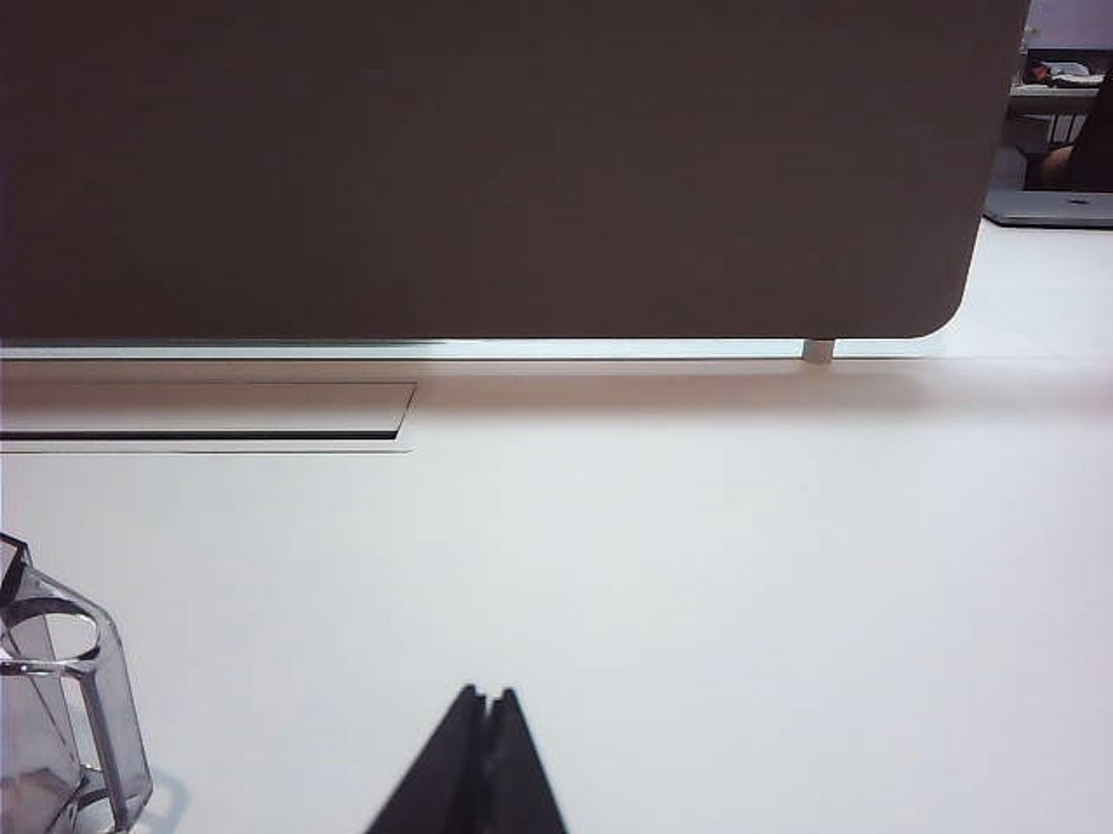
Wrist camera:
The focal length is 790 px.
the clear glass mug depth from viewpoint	9.9 inches
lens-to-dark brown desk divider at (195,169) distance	22.3 inches
